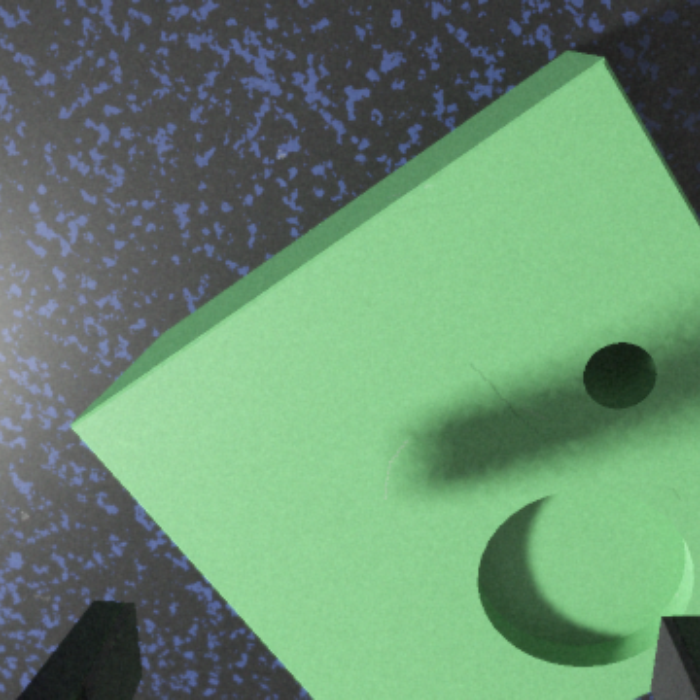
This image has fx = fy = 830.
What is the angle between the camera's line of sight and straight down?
about 23°
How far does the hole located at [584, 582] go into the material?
about 0.5 cm
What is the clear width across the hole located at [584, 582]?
about 3.2 cm
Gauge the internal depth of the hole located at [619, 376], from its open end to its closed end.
about 1.4 cm
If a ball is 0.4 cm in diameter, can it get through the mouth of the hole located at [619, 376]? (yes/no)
yes
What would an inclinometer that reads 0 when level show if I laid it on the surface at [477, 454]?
about 0°
